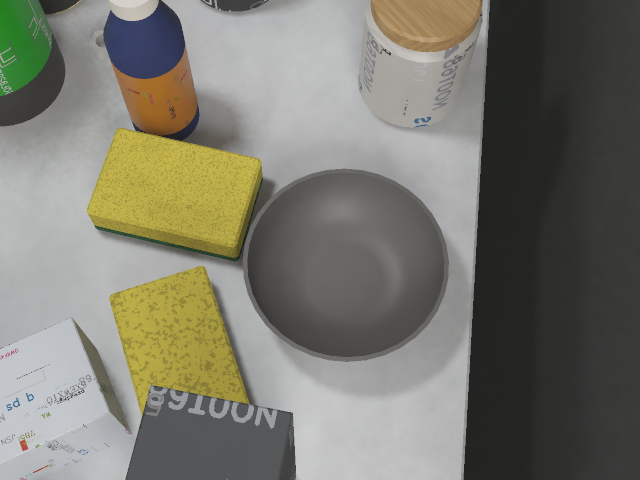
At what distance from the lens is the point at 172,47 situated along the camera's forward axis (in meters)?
0.577

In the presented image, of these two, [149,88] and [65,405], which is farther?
[149,88]

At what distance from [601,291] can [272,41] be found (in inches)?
12.29

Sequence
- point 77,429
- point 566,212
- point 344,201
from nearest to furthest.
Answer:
point 77,429 → point 344,201 → point 566,212

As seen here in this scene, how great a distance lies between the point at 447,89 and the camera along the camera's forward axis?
0.636 metres

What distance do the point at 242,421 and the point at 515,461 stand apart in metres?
0.440

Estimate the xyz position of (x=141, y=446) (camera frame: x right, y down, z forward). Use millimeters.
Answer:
(-77, 89, 393)

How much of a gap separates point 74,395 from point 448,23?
32.3cm

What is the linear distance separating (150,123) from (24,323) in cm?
16.2

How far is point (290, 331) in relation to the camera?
600mm

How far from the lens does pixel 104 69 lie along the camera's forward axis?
695mm

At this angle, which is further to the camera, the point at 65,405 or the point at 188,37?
the point at 188,37

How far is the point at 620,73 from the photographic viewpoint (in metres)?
0.590

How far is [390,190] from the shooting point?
24.63 inches

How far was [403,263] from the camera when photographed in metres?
0.631

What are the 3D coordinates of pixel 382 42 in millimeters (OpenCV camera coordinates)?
(41, -129, 598)

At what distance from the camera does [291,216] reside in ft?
2.074
